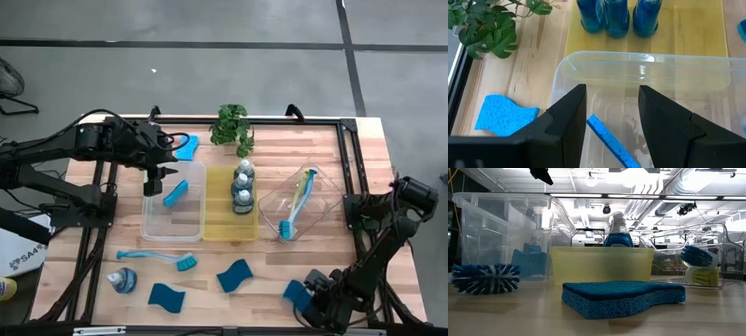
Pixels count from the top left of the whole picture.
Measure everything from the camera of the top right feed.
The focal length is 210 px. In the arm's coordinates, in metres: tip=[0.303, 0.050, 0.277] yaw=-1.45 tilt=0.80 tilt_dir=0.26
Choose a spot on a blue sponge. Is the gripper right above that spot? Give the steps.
Blue sponge: pixel (611, 148)
Where the gripper would land: (625, 139)
Error right in the image ~ -0.019 m
Error up in the image ~ -0.017 m
Image right, in the arm's axes = (cos(yaw), sin(yaw)) = (cos(-1.45), sin(-1.45)) = (0.121, -0.993)
Image up, in the arm's axes = (-sin(yaw), cos(yaw)) = (0.993, 0.121)
Move = error right * image right + error up * image up = -0.019 * (0.121, -0.993) + (-0.017) * (0.993, 0.121) = (-0.019, 0.017) m
Target = tip + move = (0.303, 0.050) + (-0.019, 0.017) = (0.284, 0.067) m
Length of the move = sqrt((-0.019)**2 + 0.017**2) = 0.025 m
Lined up (within 0.02 m)? 0.025 >= 0.02, so no
